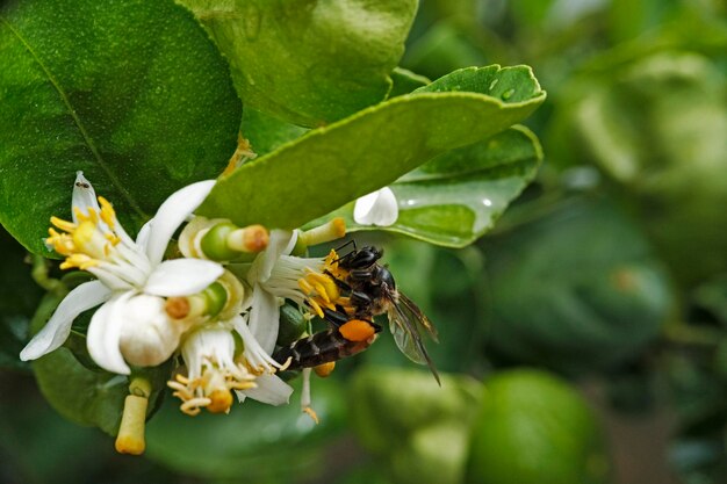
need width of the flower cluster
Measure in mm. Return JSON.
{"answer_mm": 28}
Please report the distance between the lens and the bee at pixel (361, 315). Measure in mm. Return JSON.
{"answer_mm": 150}
